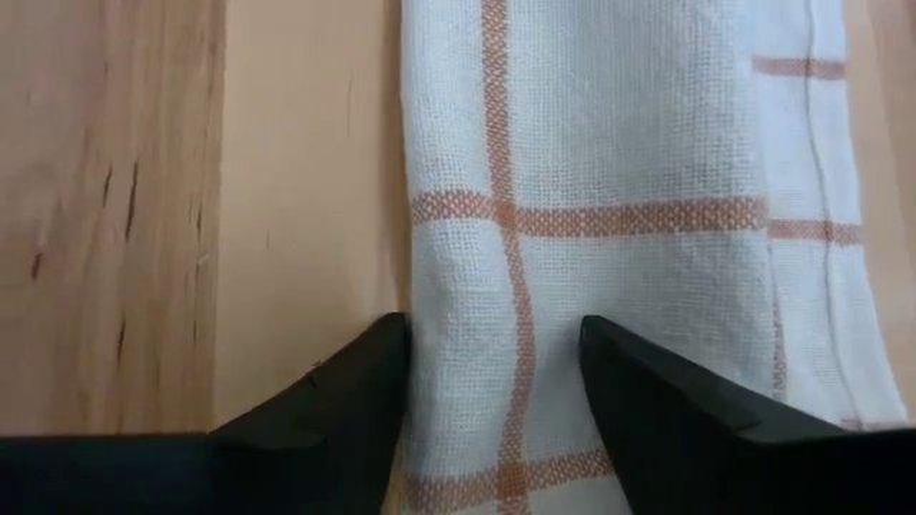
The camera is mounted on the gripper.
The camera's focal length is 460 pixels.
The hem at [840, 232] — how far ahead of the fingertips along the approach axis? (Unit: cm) 3.1
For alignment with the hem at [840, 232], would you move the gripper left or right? right
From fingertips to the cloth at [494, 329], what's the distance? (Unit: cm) 1.1
